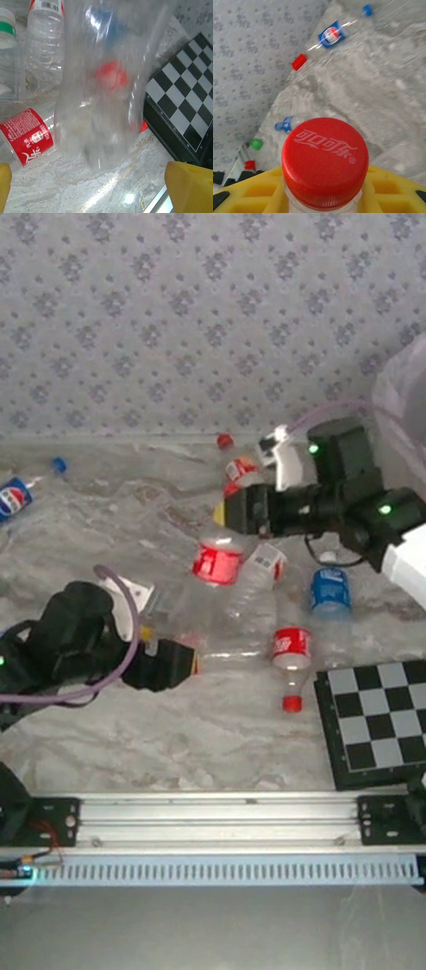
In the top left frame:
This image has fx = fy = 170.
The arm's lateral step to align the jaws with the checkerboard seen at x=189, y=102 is 22.0 centimetres right.
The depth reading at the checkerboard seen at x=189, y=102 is 37.1 centimetres.
